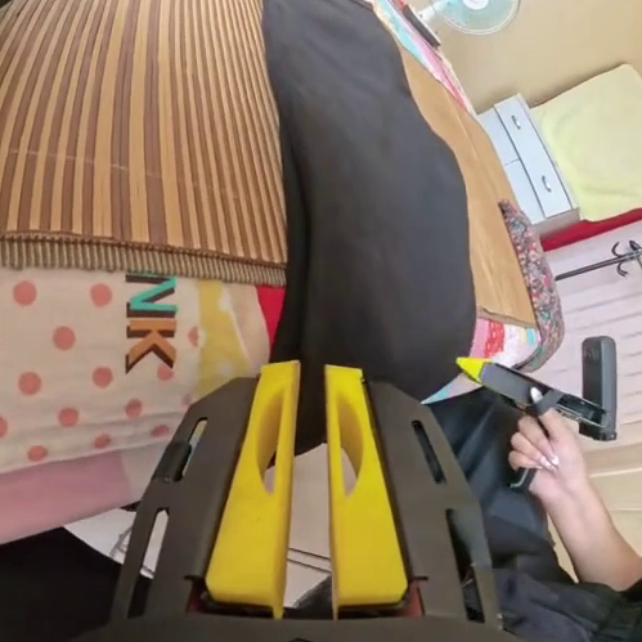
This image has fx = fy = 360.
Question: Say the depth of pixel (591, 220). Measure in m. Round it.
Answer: 2.12 meters.

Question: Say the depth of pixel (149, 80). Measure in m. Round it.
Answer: 0.21 meters.

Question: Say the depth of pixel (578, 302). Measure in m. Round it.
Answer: 2.44 meters.

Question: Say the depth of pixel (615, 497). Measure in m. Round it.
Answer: 1.33 meters.

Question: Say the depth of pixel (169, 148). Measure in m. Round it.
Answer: 0.21 meters.

